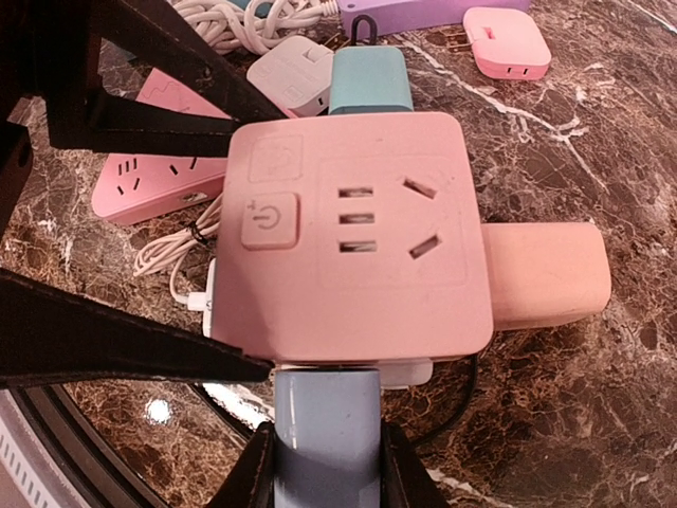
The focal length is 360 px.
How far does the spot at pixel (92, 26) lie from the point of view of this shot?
About 2.4in from the camera.
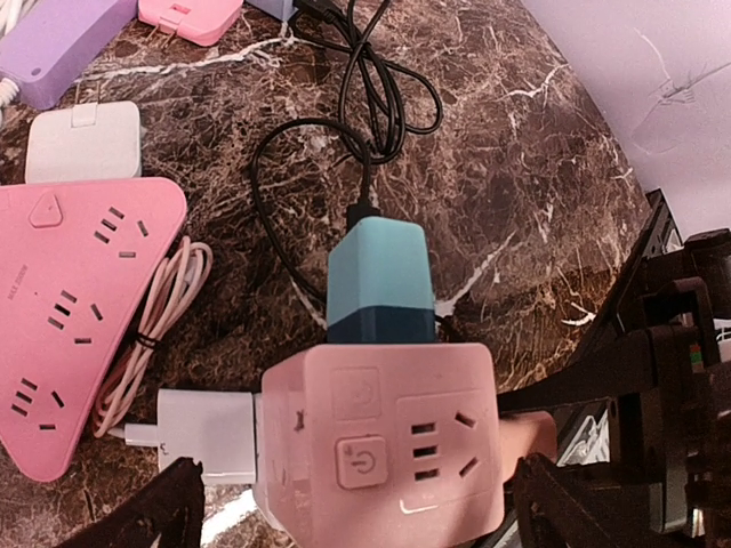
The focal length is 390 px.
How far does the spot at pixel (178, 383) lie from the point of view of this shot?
About 6.9in from the camera.
